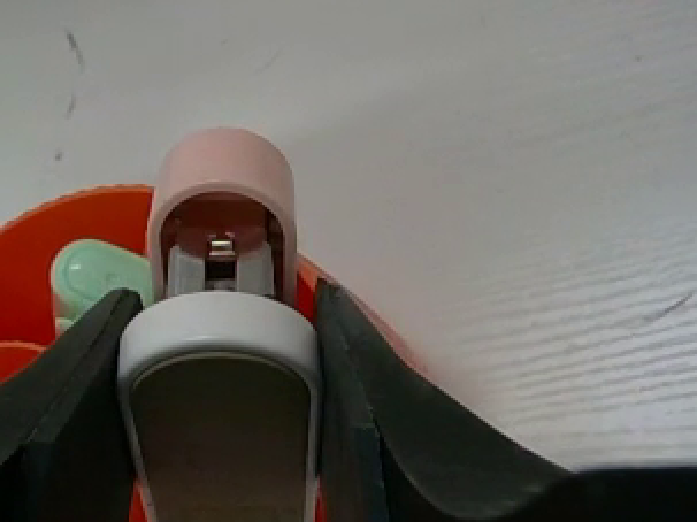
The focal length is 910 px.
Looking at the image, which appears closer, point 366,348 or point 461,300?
point 366,348

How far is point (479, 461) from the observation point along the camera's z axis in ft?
0.260

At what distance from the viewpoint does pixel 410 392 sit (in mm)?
97

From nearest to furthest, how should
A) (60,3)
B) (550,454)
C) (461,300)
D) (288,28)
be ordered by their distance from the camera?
(550,454), (461,300), (288,28), (60,3)

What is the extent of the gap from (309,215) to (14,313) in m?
0.105

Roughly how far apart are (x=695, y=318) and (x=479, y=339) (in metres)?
0.058

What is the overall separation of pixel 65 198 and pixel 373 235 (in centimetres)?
10.6

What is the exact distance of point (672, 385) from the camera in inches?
9.74

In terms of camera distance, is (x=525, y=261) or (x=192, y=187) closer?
(x=192, y=187)

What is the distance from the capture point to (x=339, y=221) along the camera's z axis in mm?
299

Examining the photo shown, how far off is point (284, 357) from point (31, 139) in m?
0.289

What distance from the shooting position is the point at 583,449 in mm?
251

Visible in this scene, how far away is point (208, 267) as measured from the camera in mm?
130

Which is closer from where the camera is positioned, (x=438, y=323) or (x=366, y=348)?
(x=366, y=348)

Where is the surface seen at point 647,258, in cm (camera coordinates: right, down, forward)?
(8.2, -0.1, 25.9)

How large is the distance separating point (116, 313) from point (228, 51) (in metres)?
0.232

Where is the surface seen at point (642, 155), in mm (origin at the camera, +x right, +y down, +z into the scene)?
(84, -31, 268)

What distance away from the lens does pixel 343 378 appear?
10.2 cm

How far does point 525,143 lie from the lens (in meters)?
0.283

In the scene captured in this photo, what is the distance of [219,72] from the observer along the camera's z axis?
33.7 cm

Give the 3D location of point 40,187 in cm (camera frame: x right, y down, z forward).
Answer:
(-12.4, -2.9, 35.4)

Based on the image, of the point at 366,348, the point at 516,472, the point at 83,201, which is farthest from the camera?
the point at 83,201

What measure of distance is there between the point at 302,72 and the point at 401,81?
0.126 ft
